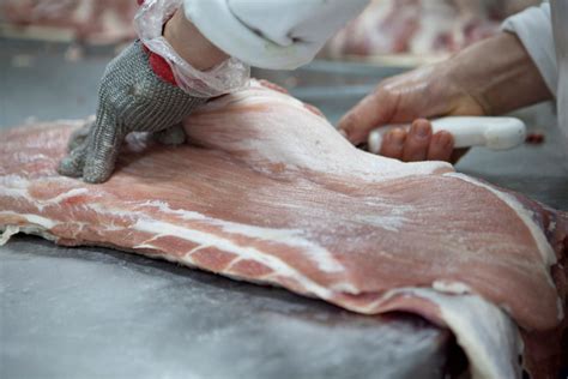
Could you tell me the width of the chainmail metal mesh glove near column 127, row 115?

about 11.7 cm

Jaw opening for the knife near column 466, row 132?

about 3.0 cm

